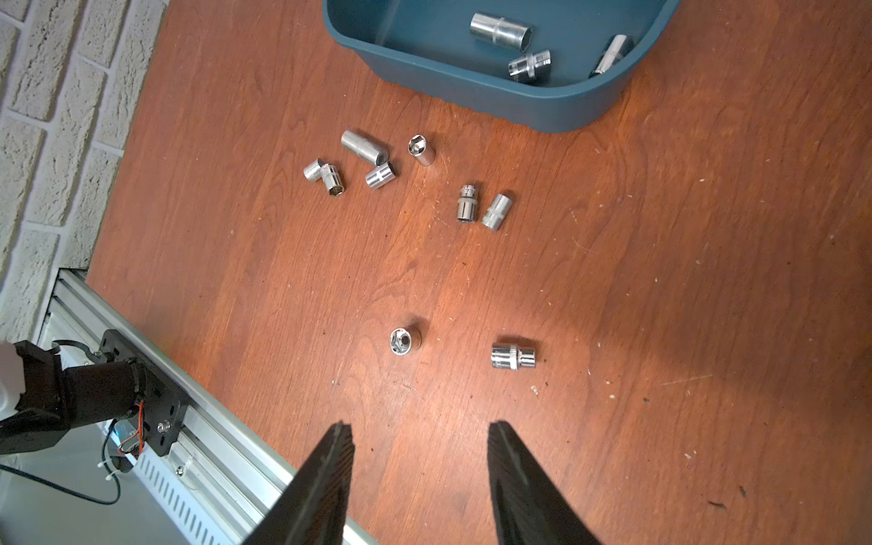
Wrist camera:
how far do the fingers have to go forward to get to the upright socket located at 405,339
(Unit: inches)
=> 5.2
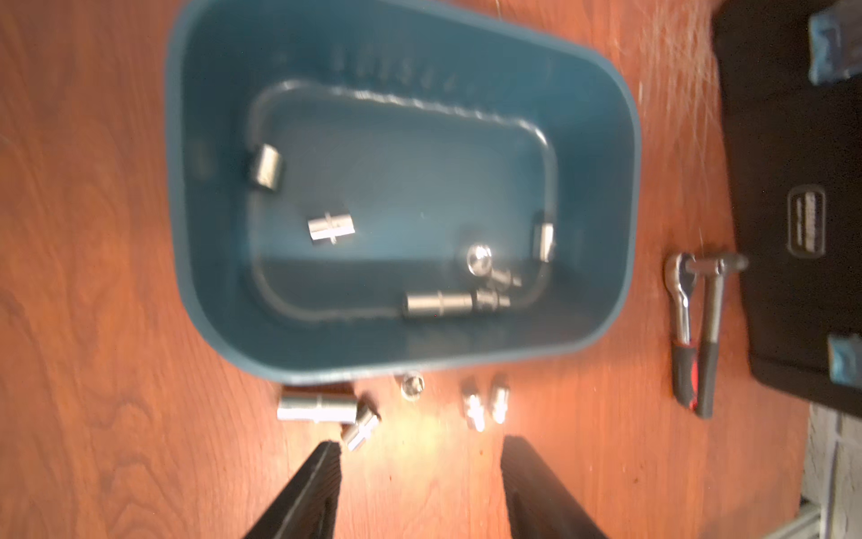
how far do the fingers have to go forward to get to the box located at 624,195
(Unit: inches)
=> 5.4
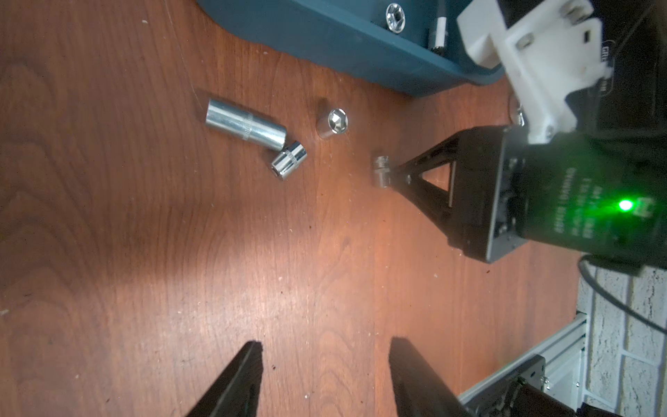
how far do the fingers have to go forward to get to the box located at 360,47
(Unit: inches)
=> 4.3
